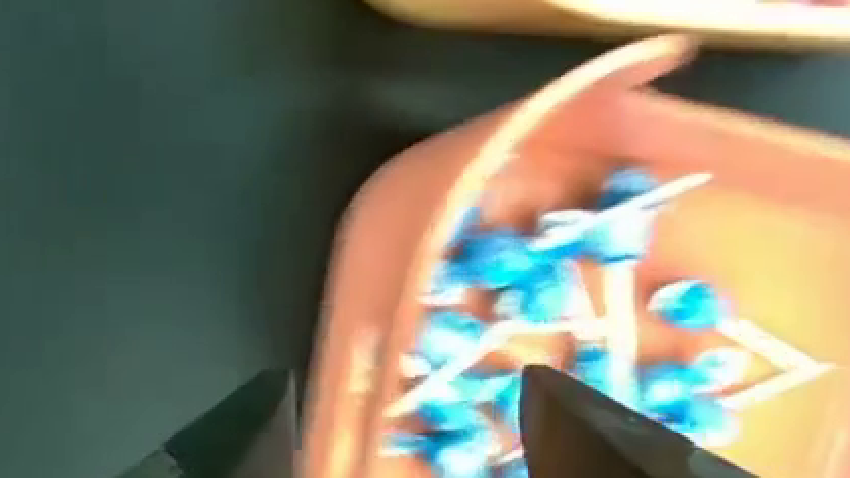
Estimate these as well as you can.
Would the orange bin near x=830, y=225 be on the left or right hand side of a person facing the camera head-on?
left
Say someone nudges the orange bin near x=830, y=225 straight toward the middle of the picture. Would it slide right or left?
left
